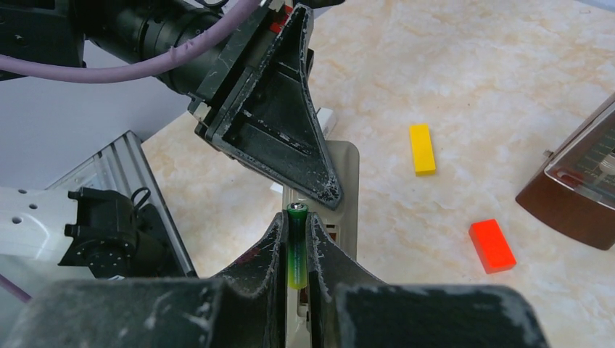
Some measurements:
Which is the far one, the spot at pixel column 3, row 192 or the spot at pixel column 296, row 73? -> the spot at pixel column 3, row 192
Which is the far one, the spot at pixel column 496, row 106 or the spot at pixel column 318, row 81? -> the spot at pixel column 318, row 81
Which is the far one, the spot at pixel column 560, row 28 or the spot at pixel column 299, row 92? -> the spot at pixel column 560, row 28
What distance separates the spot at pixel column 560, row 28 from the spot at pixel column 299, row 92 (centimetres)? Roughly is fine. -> approx. 50 centimeters
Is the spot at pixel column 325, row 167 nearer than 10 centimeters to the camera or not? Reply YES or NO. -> NO
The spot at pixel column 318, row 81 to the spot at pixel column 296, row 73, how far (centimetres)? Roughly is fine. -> approx. 38 centimeters
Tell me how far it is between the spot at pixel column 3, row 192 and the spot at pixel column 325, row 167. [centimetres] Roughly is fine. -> approx. 33 centimeters
